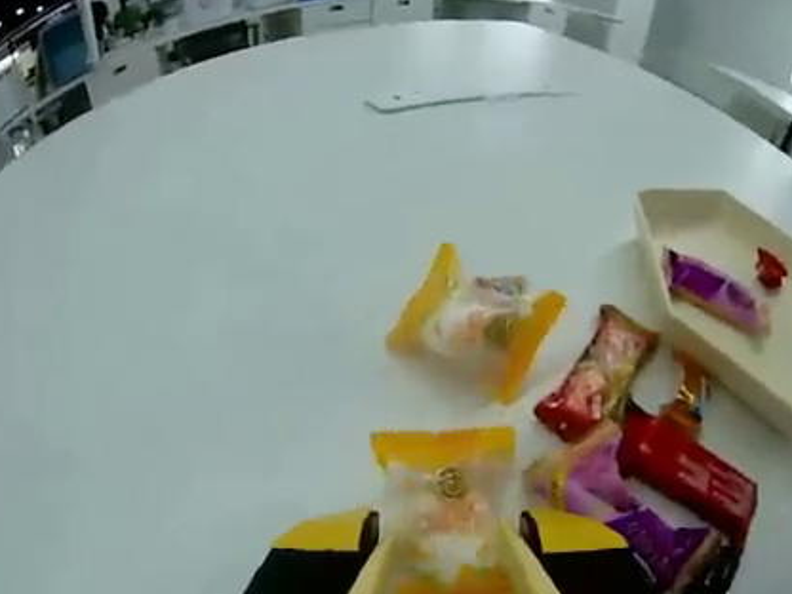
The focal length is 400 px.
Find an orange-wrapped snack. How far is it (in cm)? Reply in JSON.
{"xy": [488, 324], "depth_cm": 15.7}
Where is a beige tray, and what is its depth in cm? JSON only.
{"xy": [720, 231], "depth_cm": 27.2}
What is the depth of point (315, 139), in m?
0.32
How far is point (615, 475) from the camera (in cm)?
13.3
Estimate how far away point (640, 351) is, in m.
0.18
